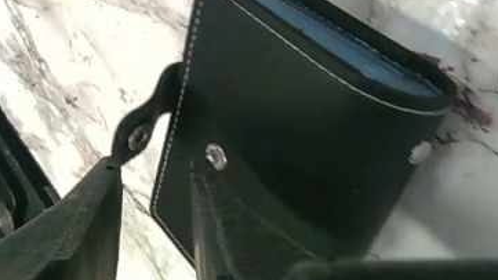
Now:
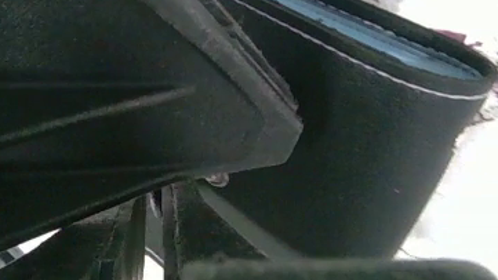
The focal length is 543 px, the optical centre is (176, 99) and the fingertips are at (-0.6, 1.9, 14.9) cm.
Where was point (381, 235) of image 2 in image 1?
[340, 228]
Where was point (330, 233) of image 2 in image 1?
[297, 227]
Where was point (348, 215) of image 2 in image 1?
[313, 206]
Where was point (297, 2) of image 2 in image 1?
[299, 14]
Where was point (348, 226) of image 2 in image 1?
[313, 217]
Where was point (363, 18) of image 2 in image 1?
[354, 35]
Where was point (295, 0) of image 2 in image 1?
[298, 13]
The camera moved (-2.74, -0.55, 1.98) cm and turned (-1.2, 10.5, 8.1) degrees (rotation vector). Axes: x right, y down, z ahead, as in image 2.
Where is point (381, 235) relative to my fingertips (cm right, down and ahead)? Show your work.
Same point in image 1: (340, 228)
Lens distortion: small
With the camera's turn undone = (340, 228) rotated by (1.2, -10.5, -8.1) degrees = (251, 195)
Disparity in x = 251 - 381 = -130 px
Pixels from centre = 251 - 176 = 75 px
Depth = (focal length * move right - pixels from centre * move ahead) / disparity = (543 * (-2.74) - 75 * 1.98) / (-130) = (-1487.82 - 148.5) / (-130) = -1636.32 / (-130) = 12.6 cm
Right of the camera = (x - centre x) * depth / focal length = (381 - 176) * 12.6 / 543 = 4.8 cm
Down from the camera = (y - centre y) * depth / focal length = (235 - 99) * 12.6 / 543 = 3.2 cm
Offset = (right, down, depth) - fingertips = (4.8, 3.2, 12.6) - (-0.6, 1.9, 14.9) = (5.4, 1.3, -2.3) cm
Between the fingers? no
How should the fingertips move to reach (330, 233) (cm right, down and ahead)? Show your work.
Same point in image 1: (297, 227)
Lens distortion: small
With the camera's turn undone = (297, 227) rotated by (1.2, -10.5, -8.1) degrees = (211, 201)
Disparity in x = 211 - 330 = -119 px
Pixels from centre = 211 - 176 = 35 px
Depth = (focal length * move right - pixels from centre * move ahead) / disparity = (543 * (-2.74) - 35 * 1.98) / (-119) = (-1487.82 - 69.3) / (-119) = -1557.12 / (-119) = 13.1 cm
Right of the camera = (x - centre x) * depth / focal length = (330 - 176) * 13.1 / 543 = 3.7 cm
Down from the camera = (y - centre y) * depth / focal length = (233 - 99) * 13.1 / 543 = 3.2 cm
Offset = (right, down, depth) - fingertips = (3.7, 3.2, 13.1) - (-0.6, 1.9, 14.9) = (4.3, 1.3, -1.8) cm
Between the fingers? maybe
